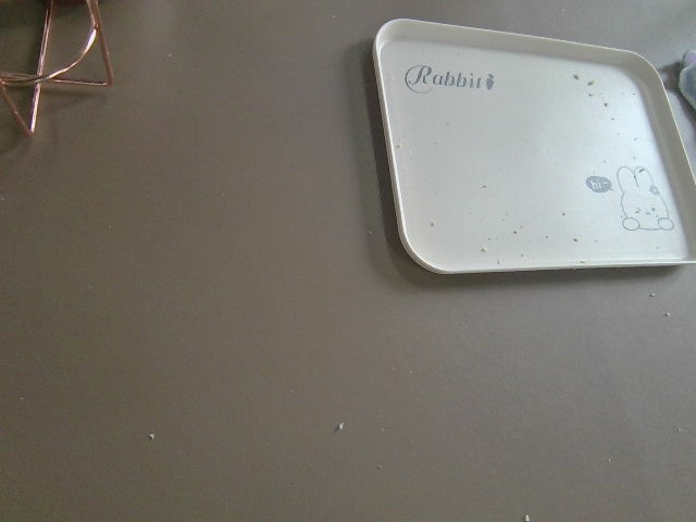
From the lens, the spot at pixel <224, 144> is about 35.4 centimeters away.
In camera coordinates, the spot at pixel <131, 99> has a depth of 34.3 centimeters.
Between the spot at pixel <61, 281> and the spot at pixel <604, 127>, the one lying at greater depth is the spot at pixel <604, 127>.
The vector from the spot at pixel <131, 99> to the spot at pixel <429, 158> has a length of 22.1 centimeters.
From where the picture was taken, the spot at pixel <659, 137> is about 49.2 centimeters away.
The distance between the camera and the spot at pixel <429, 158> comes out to 40.2 centimeters.
